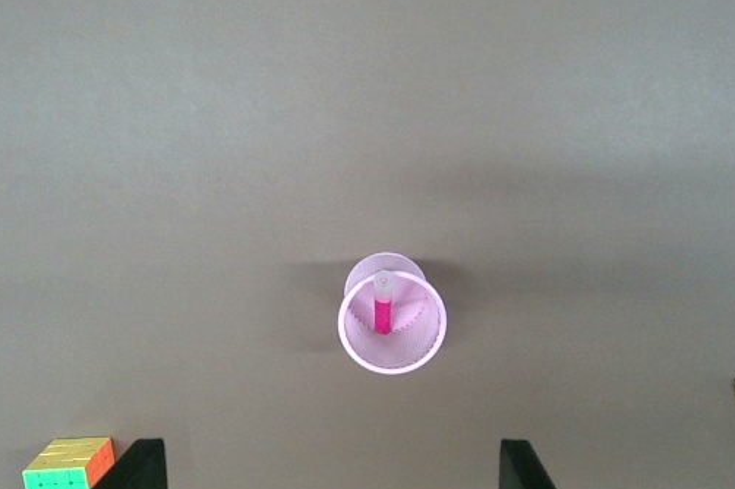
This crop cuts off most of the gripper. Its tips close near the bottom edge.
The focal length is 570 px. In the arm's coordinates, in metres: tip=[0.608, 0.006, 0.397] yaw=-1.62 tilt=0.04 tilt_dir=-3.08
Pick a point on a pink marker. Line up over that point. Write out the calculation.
Pink marker: pixel (384, 281)
Spot straight below the gripper: (356, 287)
Gap right in the picture ≈ 0.023 m
Gap up in the picture ≈ 0.006 m
Picture right, in the arm's axes = (cos(yaw), sin(yaw)) = (cos(-1.62), sin(-1.62)) = (-0.049, -0.999)
Picture up, in the arm's axes = (-sin(yaw), cos(yaw)) = (0.999, -0.049)
Move = gap right · picture right + gap up · picture up = 0.023 · (-0.049, -0.999) + 0.006 · (0.999, -0.049) = (0.005, -0.023) m
Target = tip + move = (0.608, 0.006) + (0.005, -0.023) = (0.613, -0.017) m
Distance to move = √(0.005² + (-0.023)²) = 0.024 m
Lined up already (within 0.02 m)? 0.024 ≥ 0.02, so no
